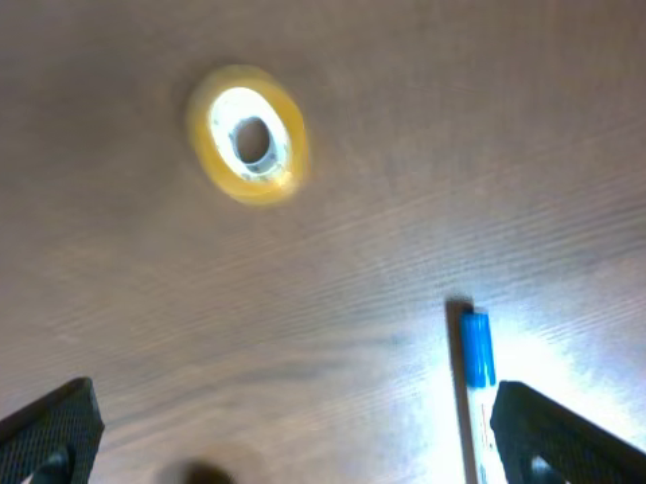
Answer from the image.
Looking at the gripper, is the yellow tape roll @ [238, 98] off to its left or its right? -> left
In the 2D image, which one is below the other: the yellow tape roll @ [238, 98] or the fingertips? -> the fingertips
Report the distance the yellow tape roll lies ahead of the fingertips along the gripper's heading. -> 13.5 cm
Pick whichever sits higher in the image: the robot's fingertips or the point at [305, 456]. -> the robot's fingertips
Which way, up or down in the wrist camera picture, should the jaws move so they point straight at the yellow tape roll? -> up
